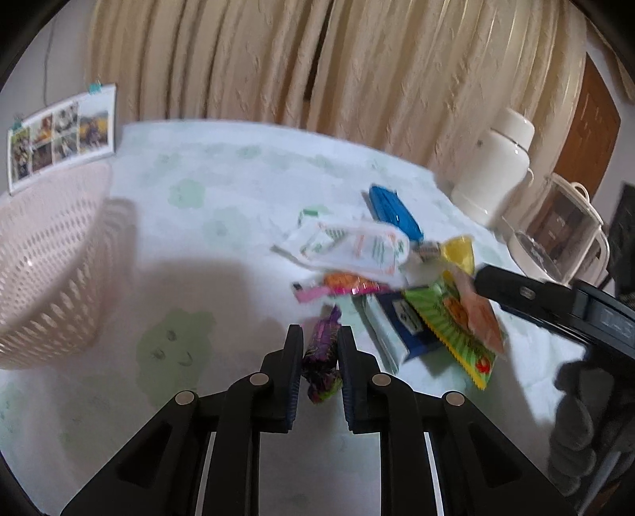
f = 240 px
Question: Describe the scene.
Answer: A black two-jawed gripper reaches over a table with a pale, green-patterned cloth, holding or nearly touching a purple wrapped candy. More colourful wrapped items lie in a pile nearby, with a pale plastic basket on the left and white containers with handles on the right. Beige curtains hang in the background.

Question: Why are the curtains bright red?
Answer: The curtains aren't red; they are beige.

Question: Let me know the depth of the table near (222, 254). I need it in mm. No need to be exact.
Answer: 188

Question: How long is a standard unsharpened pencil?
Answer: A standard unsharpened pencil is about 19 centimetres long.

Question: Which has the lower depth value, the spot at pixel (470, 185) or the spot at pixel (317, 310)?
Answer: spot at pixel (317, 310)

